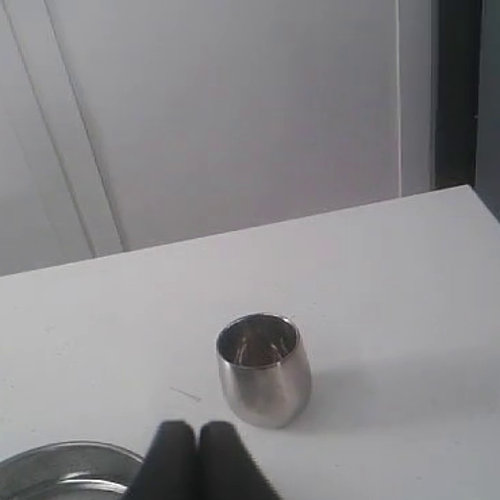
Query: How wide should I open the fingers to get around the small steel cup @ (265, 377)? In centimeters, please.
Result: 6.9 cm
